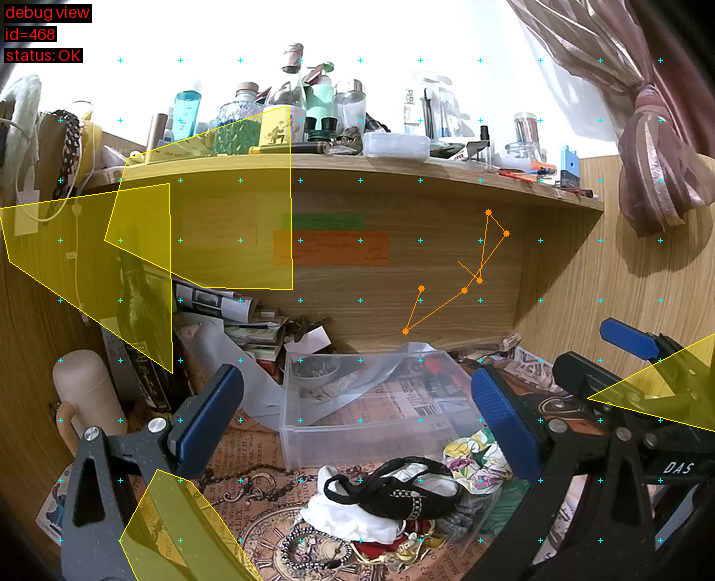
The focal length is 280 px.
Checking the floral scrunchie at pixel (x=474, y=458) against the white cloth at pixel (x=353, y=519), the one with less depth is the white cloth.
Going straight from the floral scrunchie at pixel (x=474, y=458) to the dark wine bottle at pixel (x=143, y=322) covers 15 in.
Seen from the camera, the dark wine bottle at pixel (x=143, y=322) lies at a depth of 9 in.
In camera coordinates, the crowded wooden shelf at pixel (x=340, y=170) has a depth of 10 in.
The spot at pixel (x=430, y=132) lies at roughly 16 in from the camera.
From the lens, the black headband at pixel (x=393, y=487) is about 7 in away.
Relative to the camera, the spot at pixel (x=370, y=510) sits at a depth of 7 in.
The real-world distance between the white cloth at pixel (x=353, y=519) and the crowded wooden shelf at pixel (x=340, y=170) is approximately 12 in.
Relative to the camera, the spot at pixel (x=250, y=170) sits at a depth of 9 in.
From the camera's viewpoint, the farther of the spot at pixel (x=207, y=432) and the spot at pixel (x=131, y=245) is the spot at pixel (x=131, y=245).
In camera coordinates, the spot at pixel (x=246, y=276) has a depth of 18 in.
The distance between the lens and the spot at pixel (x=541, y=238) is 19 in.
